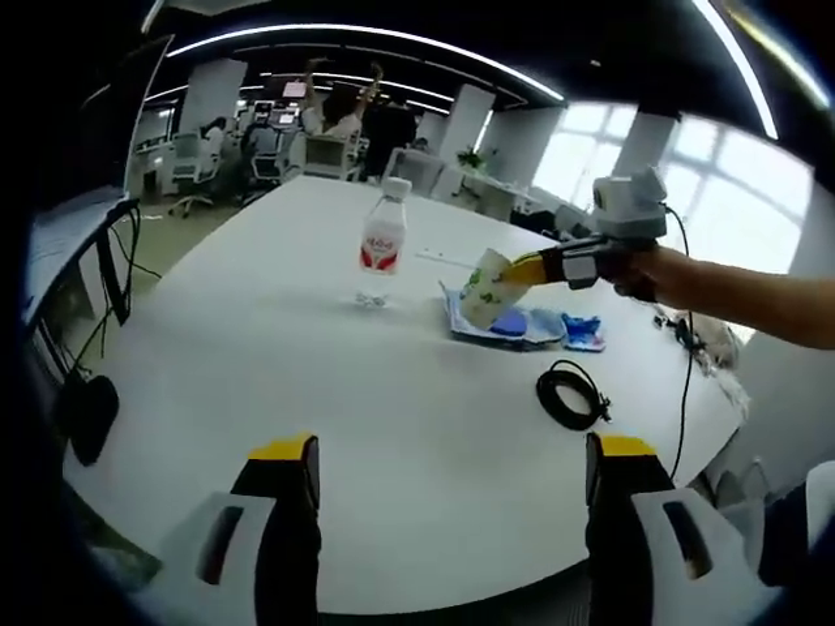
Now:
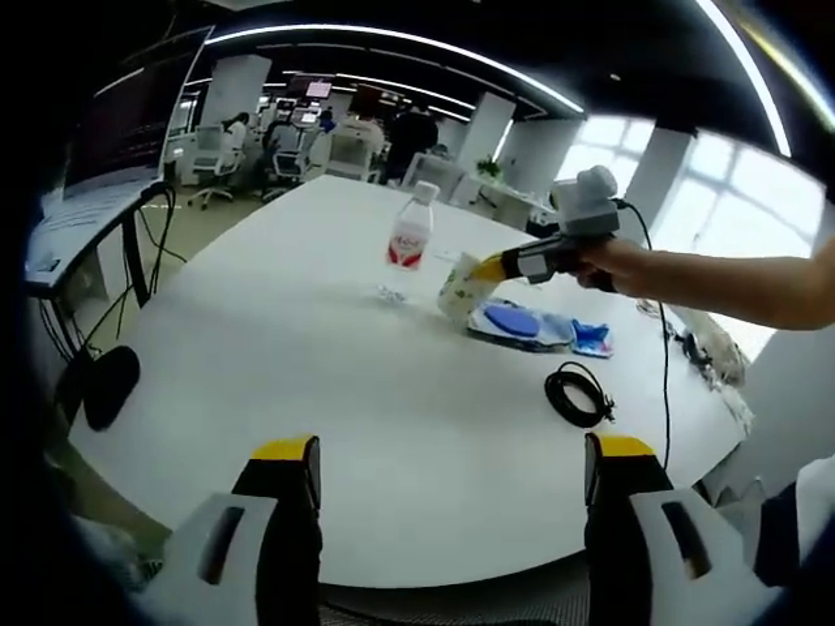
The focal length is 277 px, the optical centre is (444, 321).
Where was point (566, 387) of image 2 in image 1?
[559, 388]
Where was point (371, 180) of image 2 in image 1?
[349, 179]
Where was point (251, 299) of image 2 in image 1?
[225, 315]
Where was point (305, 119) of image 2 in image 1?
[283, 120]
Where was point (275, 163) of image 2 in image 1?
[254, 167]
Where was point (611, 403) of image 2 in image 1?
[606, 402]
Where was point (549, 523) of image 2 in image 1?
[548, 534]
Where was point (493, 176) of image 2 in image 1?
[475, 167]
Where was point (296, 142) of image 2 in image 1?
[275, 144]
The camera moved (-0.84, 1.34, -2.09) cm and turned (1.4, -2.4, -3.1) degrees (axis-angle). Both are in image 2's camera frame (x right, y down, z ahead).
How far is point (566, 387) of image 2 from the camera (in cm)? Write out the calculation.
Match in image 1: (559, 388)
Lens distortion: too large to triangulate
Depth ≈ 38.1 cm
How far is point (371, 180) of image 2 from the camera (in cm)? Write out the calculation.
Match in image 1: (349, 179)
Lens distortion: too large to triangulate
Depth ≈ 244.5 cm
